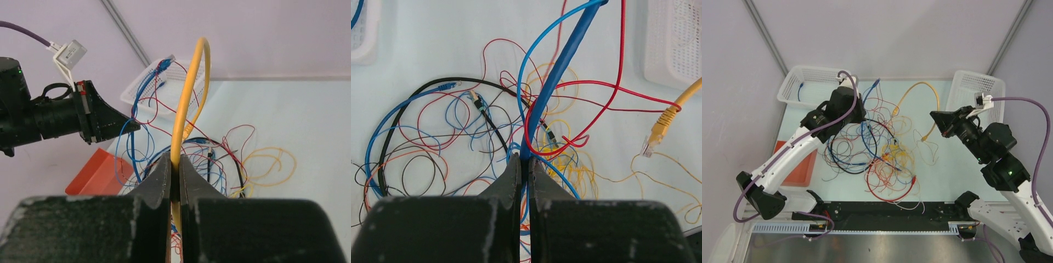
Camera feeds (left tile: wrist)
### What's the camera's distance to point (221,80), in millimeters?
847 mm

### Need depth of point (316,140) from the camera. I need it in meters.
0.509 m

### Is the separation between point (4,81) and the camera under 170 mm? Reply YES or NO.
NO

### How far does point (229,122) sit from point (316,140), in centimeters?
24.0 cm

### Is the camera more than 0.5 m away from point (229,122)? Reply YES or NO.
YES

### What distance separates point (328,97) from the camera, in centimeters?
56.7 cm

